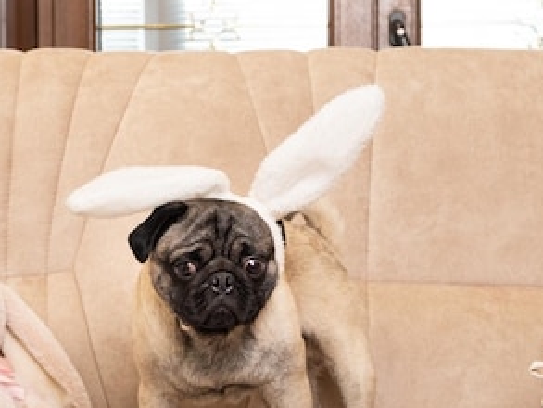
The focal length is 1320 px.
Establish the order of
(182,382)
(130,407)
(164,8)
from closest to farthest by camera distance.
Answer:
(182,382), (130,407), (164,8)

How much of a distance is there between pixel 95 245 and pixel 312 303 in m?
0.42

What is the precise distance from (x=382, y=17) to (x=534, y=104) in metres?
1.20

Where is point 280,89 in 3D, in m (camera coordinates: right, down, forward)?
(0.01, -0.18, 2.05)

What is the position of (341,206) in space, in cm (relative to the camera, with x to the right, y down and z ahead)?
(10, 0, 198)

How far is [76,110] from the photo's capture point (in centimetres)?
205

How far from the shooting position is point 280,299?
1.56m

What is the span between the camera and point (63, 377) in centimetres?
178

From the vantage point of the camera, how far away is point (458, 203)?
200 centimetres

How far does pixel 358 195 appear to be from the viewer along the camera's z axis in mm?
1994

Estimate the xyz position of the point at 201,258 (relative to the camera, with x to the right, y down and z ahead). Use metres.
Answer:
(-0.08, 0.06, 1.42)

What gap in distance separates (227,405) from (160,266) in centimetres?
48

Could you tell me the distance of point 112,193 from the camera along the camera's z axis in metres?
1.42

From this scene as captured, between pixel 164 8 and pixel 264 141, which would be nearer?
pixel 264 141

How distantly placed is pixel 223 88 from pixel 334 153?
0.55m

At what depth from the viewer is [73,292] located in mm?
1931

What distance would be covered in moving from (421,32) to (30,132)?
1.46m

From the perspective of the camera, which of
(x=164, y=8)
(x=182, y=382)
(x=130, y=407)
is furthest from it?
(x=164, y=8)

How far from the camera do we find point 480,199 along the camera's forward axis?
2.01 meters

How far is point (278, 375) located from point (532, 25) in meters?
1.92

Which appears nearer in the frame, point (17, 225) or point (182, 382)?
point (182, 382)

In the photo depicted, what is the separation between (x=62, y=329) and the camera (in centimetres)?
190

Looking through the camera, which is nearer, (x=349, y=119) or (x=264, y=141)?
(x=349, y=119)
